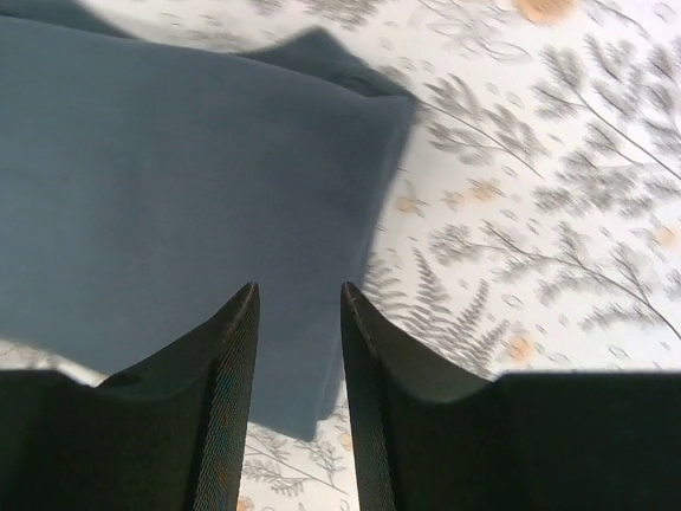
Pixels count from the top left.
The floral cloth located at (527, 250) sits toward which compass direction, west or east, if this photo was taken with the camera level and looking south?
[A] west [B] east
A
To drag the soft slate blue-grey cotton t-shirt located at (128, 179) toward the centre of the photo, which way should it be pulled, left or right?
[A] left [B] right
B
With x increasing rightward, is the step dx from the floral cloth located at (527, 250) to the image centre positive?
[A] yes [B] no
B
